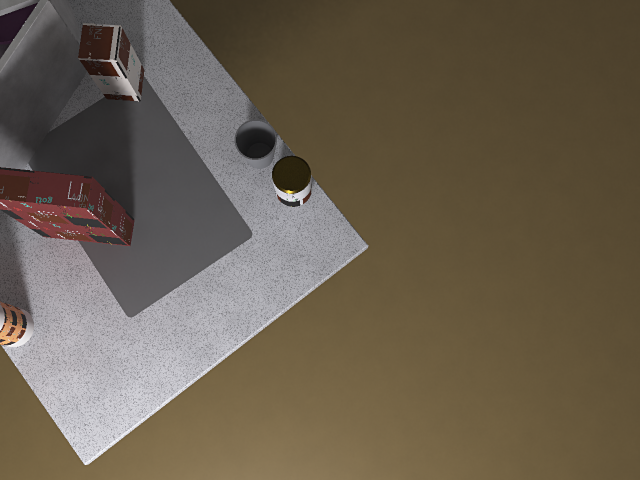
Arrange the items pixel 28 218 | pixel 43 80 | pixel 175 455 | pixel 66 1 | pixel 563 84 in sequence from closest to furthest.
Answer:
pixel 28 218 → pixel 43 80 → pixel 66 1 → pixel 175 455 → pixel 563 84

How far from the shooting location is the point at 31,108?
5.170 ft

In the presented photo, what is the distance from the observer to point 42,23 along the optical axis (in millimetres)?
1465

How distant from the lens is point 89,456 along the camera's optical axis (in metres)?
1.555

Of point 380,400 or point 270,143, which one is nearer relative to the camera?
point 270,143

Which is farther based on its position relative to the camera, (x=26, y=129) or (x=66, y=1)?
(x=66, y=1)

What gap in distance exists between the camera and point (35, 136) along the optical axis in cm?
164.4

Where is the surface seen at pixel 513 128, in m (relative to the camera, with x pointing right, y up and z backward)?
(0.570, 0.328, -2.438)

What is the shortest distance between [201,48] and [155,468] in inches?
45.76

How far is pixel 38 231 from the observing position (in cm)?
158.7

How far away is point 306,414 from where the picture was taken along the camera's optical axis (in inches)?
89.48

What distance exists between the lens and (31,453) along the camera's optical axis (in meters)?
2.256

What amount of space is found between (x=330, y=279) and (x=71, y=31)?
1046 millimetres

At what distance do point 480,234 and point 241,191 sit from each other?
948 millimetres

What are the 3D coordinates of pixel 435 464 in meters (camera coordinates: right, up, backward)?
(0.313, -0.608, -2.243)

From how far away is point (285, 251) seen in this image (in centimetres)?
163.3

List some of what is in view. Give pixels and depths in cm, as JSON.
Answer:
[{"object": "cup", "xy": [256, 143], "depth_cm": 167.5}, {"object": "can", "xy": [292, 181], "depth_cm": 154.8}]

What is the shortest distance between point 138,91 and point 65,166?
0.211 meters
